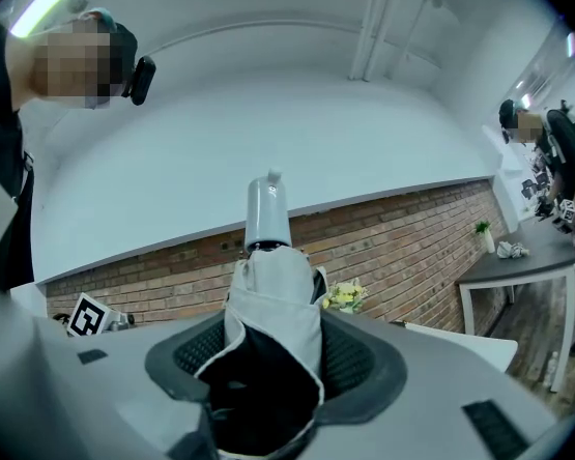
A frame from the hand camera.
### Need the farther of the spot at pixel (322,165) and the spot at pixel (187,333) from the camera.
the spot at pixel (322,165)

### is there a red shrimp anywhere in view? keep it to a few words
No, no red shrimp

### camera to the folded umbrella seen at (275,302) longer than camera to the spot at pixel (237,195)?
no

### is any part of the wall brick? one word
Yes

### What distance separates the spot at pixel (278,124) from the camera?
86.6 centimetres

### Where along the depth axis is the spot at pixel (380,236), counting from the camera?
82.3 centimetres

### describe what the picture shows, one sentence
A wide-angle view over a white table with what looks like a folded pale umbrella with a grey handle in the middle, a brick and white wall behind, and people at the left and right edges.

